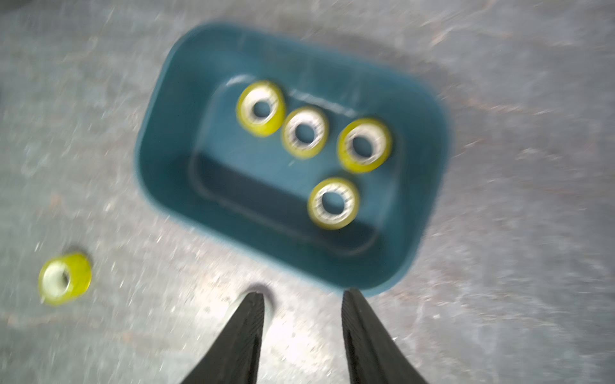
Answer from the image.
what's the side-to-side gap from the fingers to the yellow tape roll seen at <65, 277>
11.3in to the left to line up with the yellow tape roll seen at <65, 277>.

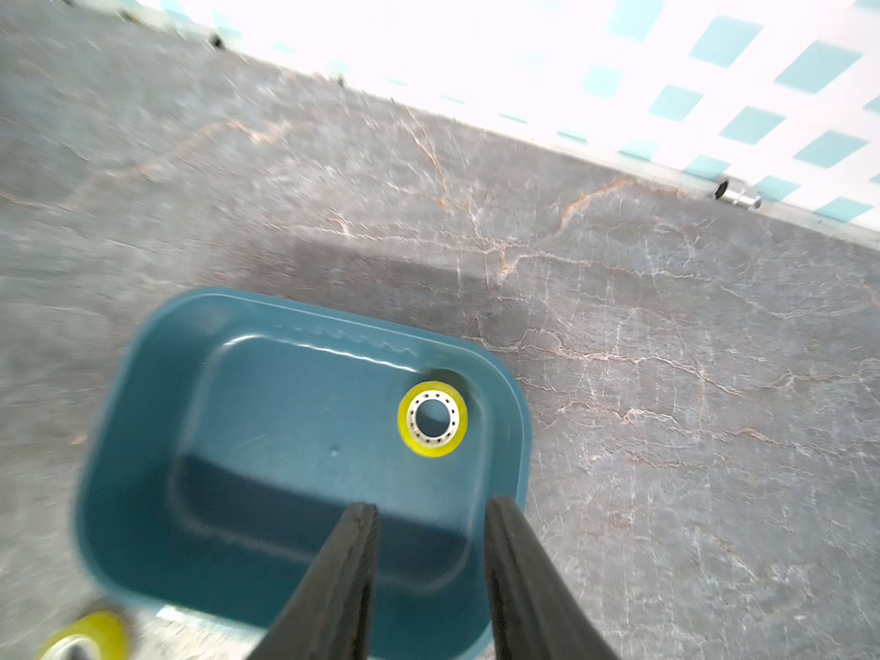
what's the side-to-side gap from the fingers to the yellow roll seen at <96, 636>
8.6in to the left to line up with the yellow roll seen at <96, 636>.

